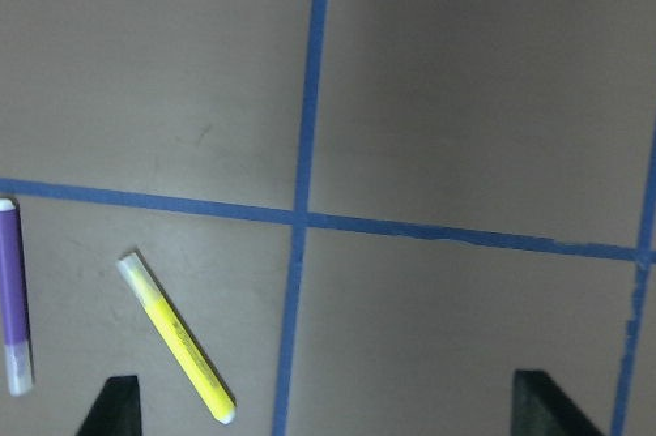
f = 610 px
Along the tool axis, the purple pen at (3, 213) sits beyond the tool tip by 247 millimeters.
